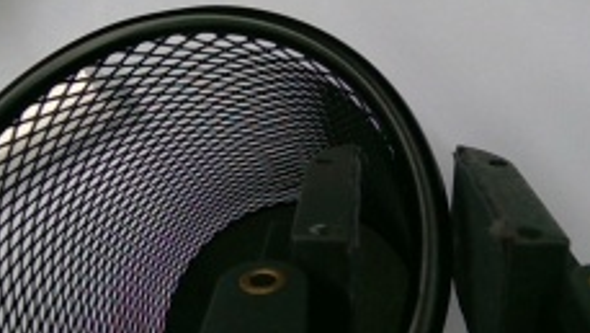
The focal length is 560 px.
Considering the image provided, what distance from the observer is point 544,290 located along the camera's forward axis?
0.234ft

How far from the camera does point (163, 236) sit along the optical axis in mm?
181

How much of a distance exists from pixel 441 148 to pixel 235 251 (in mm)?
78

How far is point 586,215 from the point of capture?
172mm

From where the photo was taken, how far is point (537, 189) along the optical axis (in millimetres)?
178

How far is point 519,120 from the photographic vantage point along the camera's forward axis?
189 millimetres

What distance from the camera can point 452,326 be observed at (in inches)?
6.57

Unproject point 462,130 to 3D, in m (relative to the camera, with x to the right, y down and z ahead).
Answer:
(0.059, -0.013, 0.191)

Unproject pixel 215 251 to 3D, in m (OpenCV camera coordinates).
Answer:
(-0.026, 0.029, 0.193)

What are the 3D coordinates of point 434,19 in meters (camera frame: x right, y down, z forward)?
(0.054, -0.057, 0.211)

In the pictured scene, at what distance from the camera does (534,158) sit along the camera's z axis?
0.598ft

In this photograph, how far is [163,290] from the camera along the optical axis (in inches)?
7.32

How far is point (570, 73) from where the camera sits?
19.1 centimetres
